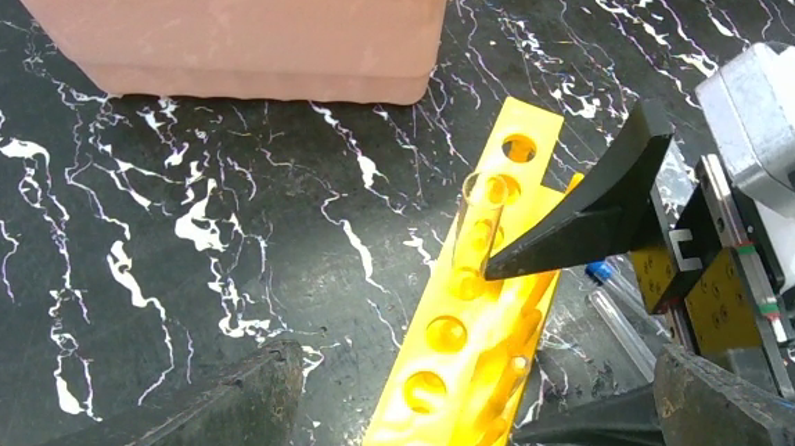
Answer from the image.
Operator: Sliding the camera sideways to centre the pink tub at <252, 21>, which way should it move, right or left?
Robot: left
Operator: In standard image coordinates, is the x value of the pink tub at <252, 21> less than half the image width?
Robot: yes
